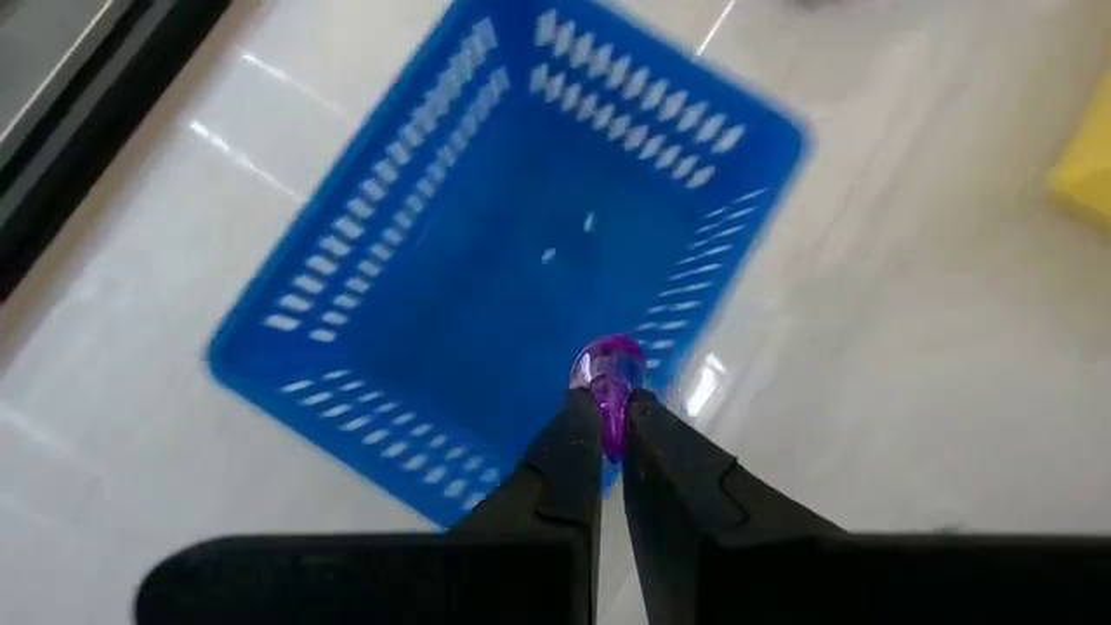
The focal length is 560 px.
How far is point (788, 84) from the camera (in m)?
0.229
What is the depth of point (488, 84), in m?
0.203
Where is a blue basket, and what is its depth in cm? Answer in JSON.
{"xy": [533, 216], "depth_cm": 21.6}
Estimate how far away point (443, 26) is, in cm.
16.7
